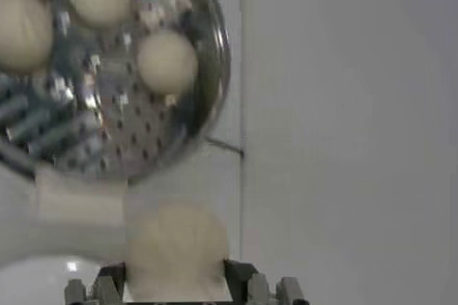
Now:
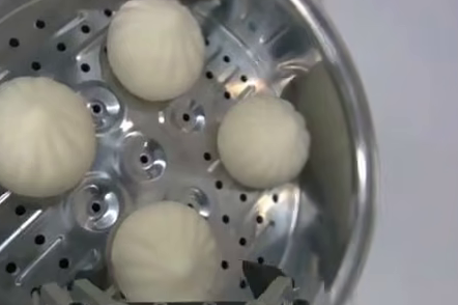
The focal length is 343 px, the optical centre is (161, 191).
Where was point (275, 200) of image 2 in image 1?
[171, 102]
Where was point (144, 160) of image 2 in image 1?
[85, 62]
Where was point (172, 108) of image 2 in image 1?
[108, 32]
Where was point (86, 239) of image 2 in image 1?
[40, 102]
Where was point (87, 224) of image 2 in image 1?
[42, 94]
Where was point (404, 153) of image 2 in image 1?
[283, 109]
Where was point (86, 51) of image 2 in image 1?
out of view
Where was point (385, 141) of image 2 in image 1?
[272, 101]
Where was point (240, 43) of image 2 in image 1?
out of view
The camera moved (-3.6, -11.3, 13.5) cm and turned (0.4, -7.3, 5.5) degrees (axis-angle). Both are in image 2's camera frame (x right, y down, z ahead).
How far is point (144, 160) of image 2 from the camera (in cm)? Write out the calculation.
Match in image 1: (85, 62)
Lens distortion: small
Without the rotation = (85, 62) rotated by (-0.4, 7.3, -5.5) degrees = (118, 73)
Parallax in y = 73 - 160 = -87 px
Pixels from centre = 73 - 191 = -118 px
Depth = (focal length * move down - pixels from centre * move ahead) / parallax = (343 * (-11.3) - (-118) * 13.5) / (-87) = (-3875.9 - (-1593)) / (-87) = -2282.9 / (-87) = 26.2 cm
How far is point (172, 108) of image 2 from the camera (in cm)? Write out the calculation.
Match in image 1: (108, 32)
Lens distortion: small
Without the rotation = (108, 32) rotated by (-0.4, 7.3, -5.5) degrees = (138, 41)
Parallax in y = 41 - 108 = -67 px
Pixels from centre = 41 - 191 = -150 px
Depth = (focal length * move down - pixels from centre * move ahead) / parallax = (343 * (-11.3) - (-150) * 13.5) / (-67) = (-3875.9 - (-2025)) / (-67) = -1850.9 / (-67) = 27.6 cm
